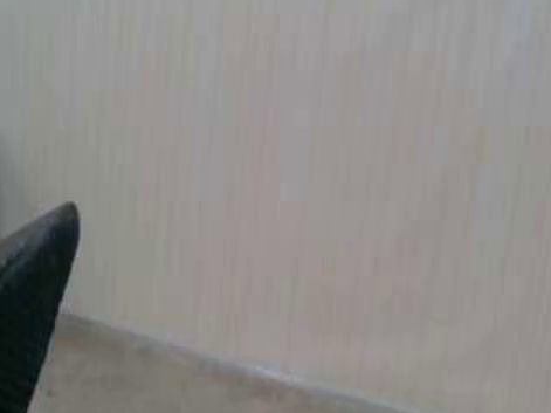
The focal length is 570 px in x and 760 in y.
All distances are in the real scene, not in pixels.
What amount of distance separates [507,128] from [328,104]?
30.8 cm

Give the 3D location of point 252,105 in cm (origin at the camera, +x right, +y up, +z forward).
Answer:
(-4.4, 13.9, 105.0)

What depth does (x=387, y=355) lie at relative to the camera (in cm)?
107.4

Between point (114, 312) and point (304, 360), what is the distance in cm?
40.5

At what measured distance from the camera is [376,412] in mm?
1092

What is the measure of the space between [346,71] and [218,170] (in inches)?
10.97

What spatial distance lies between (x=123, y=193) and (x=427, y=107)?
23.50 inches

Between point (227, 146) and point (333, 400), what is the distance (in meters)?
0.423

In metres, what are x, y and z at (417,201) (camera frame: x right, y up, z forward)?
(0.252, 0.006, 1.015)

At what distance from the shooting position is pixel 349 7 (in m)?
0.985

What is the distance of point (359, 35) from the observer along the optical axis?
38.95 inches

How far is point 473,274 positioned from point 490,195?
11.1 cm

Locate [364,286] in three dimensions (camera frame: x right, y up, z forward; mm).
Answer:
(165, -112, 1061)

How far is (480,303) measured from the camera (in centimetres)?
102.0

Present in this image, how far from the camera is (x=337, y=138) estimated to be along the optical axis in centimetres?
102.7

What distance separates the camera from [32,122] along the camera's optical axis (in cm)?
115.5

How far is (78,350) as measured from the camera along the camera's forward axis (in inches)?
43.13

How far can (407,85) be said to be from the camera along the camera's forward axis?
0.985 meters
